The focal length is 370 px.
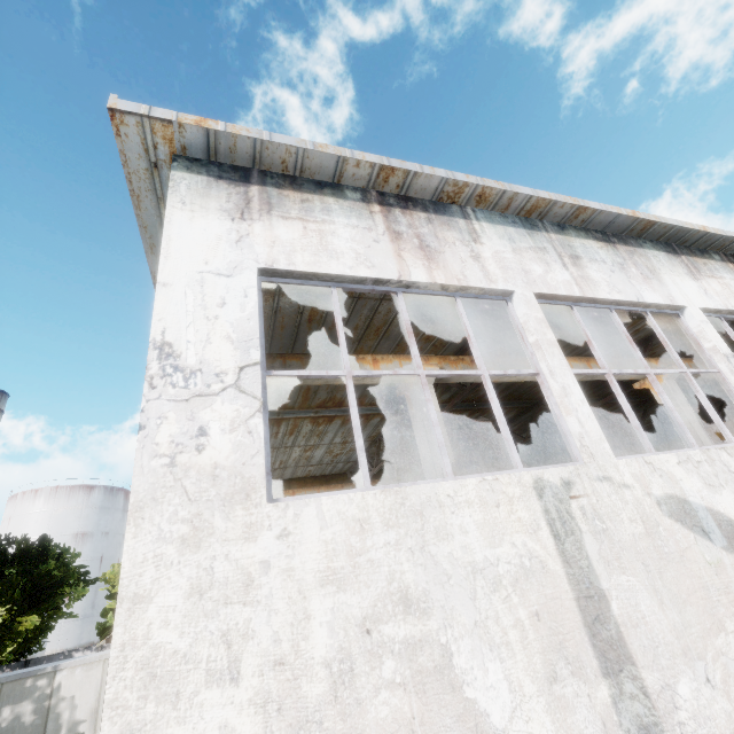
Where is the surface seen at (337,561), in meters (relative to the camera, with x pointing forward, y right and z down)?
(2.96, -0.24, 1.57)

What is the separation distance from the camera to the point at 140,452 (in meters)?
2.93

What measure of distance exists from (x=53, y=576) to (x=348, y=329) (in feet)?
75.8

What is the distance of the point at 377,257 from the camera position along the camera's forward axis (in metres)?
4.98

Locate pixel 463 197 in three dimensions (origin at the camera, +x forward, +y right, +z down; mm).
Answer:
(6199, 1637, -2857)

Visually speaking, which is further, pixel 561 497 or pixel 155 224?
pixel 155 224

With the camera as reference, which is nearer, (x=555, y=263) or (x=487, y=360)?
(x=555, y=263)

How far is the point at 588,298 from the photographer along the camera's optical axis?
614 centimetres

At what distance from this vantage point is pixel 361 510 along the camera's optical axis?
3.22 meters

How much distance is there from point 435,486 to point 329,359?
4.31 meters

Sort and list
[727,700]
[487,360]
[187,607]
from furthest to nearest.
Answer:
1. [487,360]
2. [727,700]
3. [187,607]

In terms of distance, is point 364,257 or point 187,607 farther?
point 364,257

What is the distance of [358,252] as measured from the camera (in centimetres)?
491

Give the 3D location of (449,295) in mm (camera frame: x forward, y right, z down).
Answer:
(5277, 1179, -1031)

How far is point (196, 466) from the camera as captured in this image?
3.00 metres

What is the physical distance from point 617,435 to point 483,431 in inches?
560

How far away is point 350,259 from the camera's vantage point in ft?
15.7

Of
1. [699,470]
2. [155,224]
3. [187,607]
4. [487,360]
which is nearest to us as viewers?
[187,607]

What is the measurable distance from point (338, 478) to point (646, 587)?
19205 millimetres

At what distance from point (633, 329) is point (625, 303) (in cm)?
690

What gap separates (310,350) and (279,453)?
29.1 feet

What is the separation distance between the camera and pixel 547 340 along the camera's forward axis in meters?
5.20

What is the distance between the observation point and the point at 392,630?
112 inches
